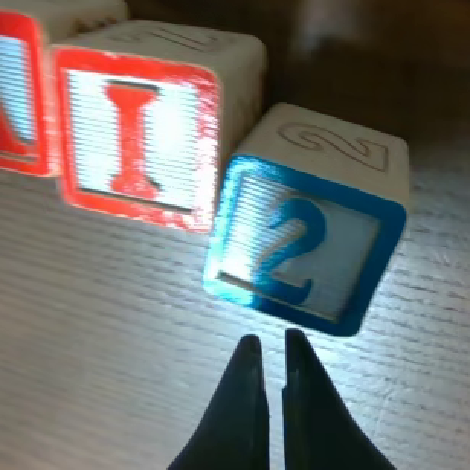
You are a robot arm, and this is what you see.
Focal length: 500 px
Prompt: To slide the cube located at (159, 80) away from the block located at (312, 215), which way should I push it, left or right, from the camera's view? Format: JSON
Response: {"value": "left"}

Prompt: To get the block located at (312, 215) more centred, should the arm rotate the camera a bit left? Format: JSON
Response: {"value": "no"}

